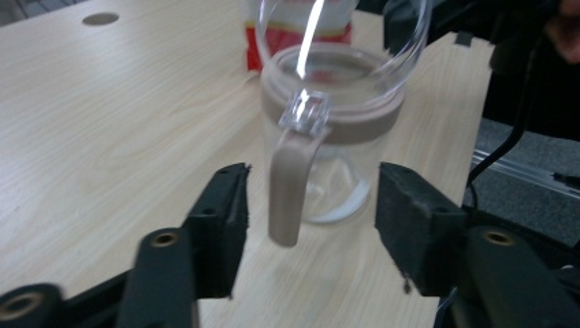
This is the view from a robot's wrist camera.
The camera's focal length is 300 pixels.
Estimate the distance between the camera and the spot at pixel column 134, row 133.
[A] 27 cm
[B] 12 cm
[C] 3 cm
[D] 6 cm
[A] 27 cm
Estimate the distance between the camera and the spot at pixel column 15, row 89.
[A] 61 cm
[B] 15 cm
[C] 122 cm
[D] 30 cm
[D] 30 cm
Estimate the distance between the camera and the spot at pixel column 56, row 159.
[A] 13 cm
[B] 7 cm
[C] 24 cm
[C] 24 cm
Estimate the distance between the camera and the spot at pixel column 279, row 178.
[A] 14 cm
[B] 7 cm
[A] 14 cm
Estimate the distance between the camera and the spot at pixel column 181, row 29.
[A] 42 cm
[B] 13 cm
[C] 23 cm
[A] 42 cm
Estimate the distance between the camera and the spot at pixel column 164, row 130.
[A] 27 cm
[B] 16 cm
[C] 47 cm
[D] 9 cm
[A] 27 cm
Could you tell me how far apart the spot at pixel column 279, row 178 and the spot at pixel column 56, row 159 really are?
[A] 39 cm
[B] 12 cm
[C] 73 cm
[D] 21 cm
[D] 21 cm
The spot at pixel column 15, row 89 and the spot at pixel column 134, row 133: distance?
[A] 128 cm
[B] 31 cm
[C] 15 cm
[D] 63 cm
[C] 15 cm
